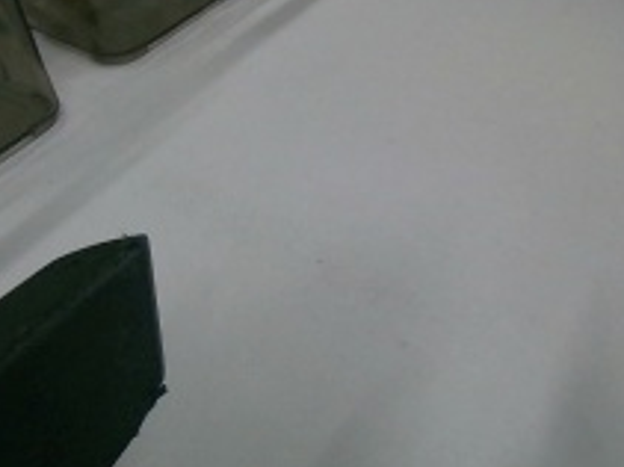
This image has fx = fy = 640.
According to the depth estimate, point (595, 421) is 0.135 m from the camera.
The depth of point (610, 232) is 0.170 m.
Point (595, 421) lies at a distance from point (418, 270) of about 0.056 m.
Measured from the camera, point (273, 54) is 0.231 m away.
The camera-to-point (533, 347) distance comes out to 0.148 m.
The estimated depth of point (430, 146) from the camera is 0.196 m.
